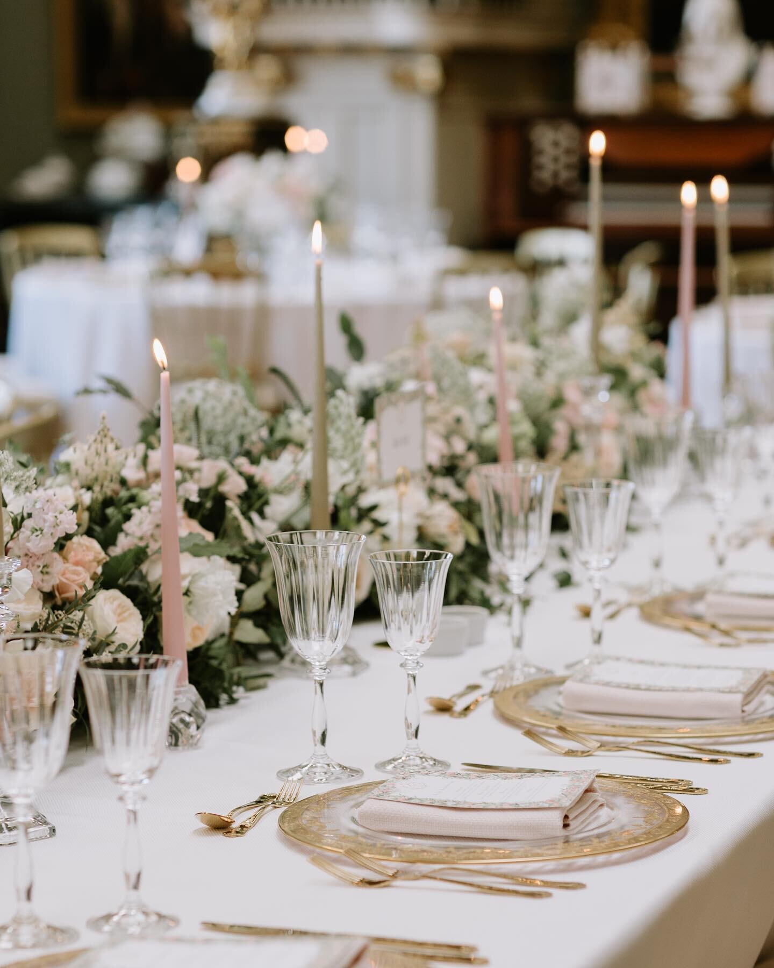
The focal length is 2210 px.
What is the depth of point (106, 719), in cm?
149.4
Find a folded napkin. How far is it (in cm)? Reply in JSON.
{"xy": [486, 804], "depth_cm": 163.6}
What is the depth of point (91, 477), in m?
2.11
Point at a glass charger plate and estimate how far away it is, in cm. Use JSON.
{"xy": [602, 838], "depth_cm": 163.2}
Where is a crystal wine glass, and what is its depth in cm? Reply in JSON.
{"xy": [130, 761], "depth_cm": 149.0}
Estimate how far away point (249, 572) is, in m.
2.21
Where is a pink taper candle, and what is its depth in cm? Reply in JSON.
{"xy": [170, 532], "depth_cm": 185.1}
